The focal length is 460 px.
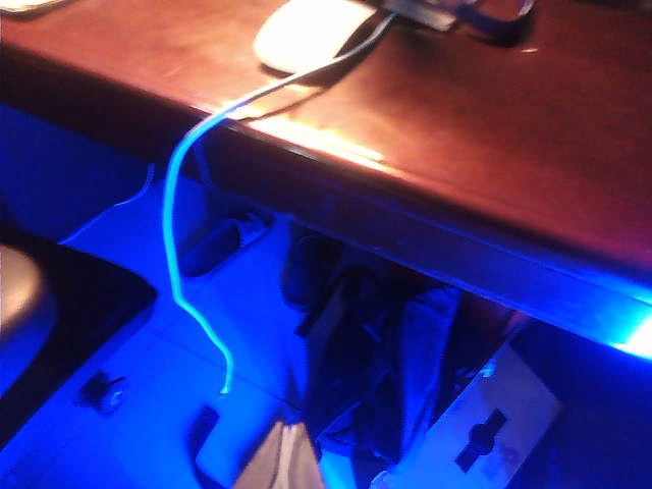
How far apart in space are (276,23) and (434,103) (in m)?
0.13

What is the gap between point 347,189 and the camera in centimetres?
26.8

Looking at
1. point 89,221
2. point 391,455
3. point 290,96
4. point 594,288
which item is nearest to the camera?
point 594,288

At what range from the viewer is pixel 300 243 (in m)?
1.20

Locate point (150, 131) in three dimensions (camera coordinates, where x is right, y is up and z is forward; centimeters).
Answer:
(-12.4, 7.7, 31.3)

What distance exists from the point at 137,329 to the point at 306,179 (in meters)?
0.32

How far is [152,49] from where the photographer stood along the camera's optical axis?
0.33 m

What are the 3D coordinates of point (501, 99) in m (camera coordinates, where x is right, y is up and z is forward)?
(0.110, 0.097, 0.307)

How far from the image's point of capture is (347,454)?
0.87 m

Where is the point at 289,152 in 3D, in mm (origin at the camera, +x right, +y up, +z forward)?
(-26, 55, 272)

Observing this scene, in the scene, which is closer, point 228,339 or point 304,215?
point 304,215

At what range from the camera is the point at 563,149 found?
0.28m

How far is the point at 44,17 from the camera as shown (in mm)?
349

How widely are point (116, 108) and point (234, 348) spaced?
783 millimetres

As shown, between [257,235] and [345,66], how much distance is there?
36.51 inches

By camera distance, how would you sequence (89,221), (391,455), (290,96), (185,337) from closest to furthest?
(290,96) → (391,455) → (185,337) → (89,221)

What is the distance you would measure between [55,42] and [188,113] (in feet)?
0.42

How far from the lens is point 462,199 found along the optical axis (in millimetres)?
246

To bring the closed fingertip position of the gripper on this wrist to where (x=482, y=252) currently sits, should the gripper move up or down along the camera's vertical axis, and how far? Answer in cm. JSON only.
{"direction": "up", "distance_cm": 3.4}

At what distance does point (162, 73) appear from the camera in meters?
0.31

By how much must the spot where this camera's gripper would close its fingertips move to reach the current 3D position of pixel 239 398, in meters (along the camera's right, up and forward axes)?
(-0.186, -0.277, 0.858)

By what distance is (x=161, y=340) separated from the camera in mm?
1024

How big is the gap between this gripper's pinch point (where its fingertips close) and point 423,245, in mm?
187

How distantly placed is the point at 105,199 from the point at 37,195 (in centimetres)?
18.9

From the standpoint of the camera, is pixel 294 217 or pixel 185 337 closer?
pixel 294 217

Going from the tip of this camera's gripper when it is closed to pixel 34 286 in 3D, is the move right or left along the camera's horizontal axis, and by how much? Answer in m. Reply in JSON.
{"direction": "left", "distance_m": 0.166}

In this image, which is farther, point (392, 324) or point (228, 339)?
point (228, 339)
